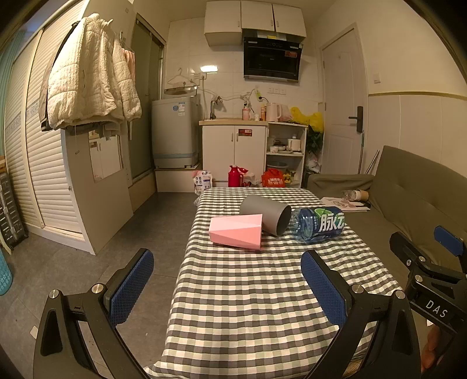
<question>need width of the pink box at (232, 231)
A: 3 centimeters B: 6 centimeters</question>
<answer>B</answer>
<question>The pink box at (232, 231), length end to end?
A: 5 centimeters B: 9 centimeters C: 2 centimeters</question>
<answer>B</answer>
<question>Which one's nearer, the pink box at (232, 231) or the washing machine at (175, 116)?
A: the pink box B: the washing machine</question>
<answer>A</answer>
